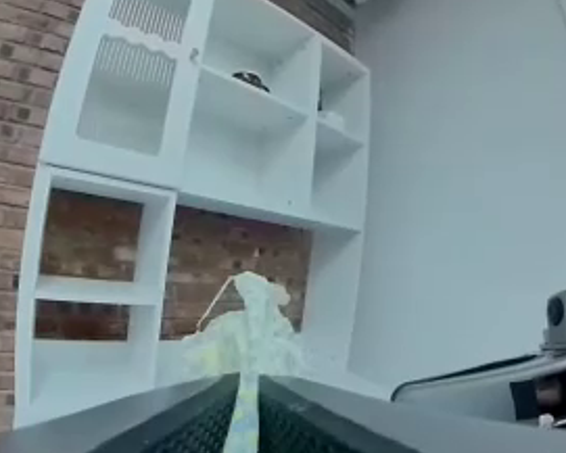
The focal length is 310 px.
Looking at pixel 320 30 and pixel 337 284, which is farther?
pixel 320 30

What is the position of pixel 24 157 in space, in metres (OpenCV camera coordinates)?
(-0.716, -0.196, 0.700)

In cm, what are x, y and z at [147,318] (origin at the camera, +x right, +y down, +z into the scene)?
(-32.3, 22.3, 69.7)

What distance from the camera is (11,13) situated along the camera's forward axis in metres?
0.63

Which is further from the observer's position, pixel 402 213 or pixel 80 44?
pixel 402 213

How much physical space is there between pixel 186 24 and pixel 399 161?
1.06m

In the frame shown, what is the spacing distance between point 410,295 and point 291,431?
131.4 centimetres

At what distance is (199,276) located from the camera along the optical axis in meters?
1.07

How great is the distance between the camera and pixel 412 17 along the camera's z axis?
140.8 centimetres

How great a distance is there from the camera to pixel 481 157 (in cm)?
113.7

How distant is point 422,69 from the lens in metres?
1.35

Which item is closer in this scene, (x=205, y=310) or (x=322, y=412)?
(x=322, y=412)

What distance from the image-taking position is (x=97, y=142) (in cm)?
56.2

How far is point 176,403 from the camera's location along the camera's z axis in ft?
0.27

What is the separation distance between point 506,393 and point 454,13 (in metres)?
1.71

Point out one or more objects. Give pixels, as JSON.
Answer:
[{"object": "pack", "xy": [249, 345]}]

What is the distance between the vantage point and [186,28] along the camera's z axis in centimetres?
68.0

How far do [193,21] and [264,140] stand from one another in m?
0.50
